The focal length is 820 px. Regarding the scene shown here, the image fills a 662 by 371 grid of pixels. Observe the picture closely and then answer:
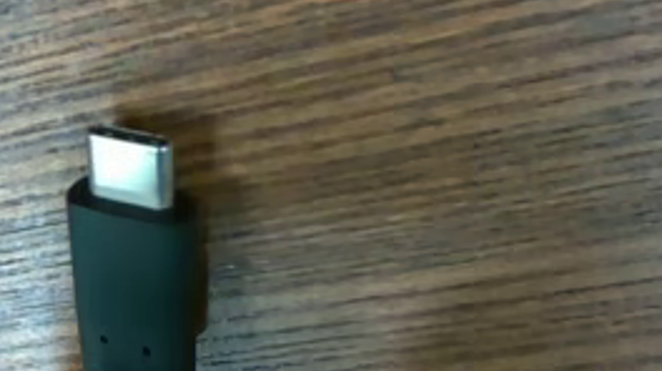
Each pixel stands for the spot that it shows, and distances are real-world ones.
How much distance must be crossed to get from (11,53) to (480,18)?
1.62 inches

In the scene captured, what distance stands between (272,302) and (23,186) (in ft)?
0.09

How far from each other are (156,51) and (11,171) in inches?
0.79

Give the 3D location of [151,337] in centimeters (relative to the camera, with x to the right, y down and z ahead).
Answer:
(-1.8, 1.5, 8.1)

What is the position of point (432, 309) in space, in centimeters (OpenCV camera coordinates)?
(1.0, 1.3, 8.6)

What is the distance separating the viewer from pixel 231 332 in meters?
0.09

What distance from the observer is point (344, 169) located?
7.7 centimetres

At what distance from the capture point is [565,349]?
0.09 m

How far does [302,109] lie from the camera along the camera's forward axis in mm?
74

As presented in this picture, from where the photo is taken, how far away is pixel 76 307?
0.08m

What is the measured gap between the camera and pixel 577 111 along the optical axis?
0.07 meters

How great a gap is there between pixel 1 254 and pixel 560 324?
0.06 meters

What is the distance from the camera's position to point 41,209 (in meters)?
0.08

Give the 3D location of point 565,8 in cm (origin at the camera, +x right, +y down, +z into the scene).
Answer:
(1.9, -1.5, 6.9)

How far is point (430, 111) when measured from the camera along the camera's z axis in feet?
0.24

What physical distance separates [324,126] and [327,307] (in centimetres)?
2.1

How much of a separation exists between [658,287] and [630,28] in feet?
0.09

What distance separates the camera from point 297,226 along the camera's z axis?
0.08 meters
